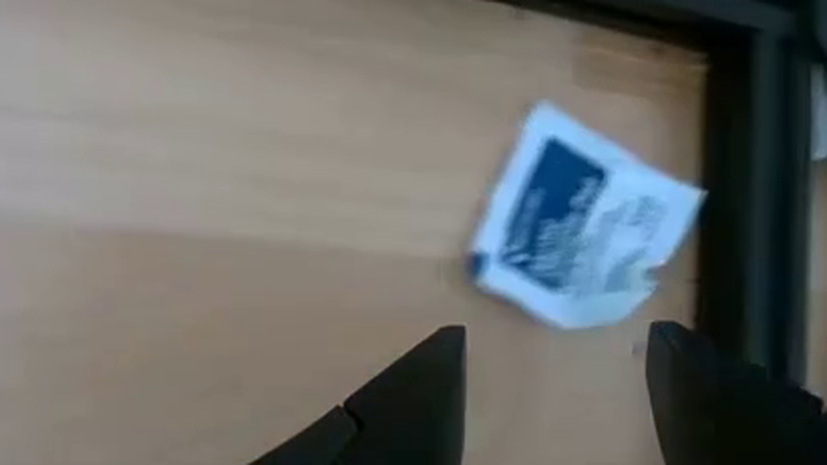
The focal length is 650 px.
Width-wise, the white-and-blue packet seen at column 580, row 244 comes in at 47 millimeters.
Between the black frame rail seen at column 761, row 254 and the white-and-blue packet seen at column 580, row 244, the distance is 46 millimeters.
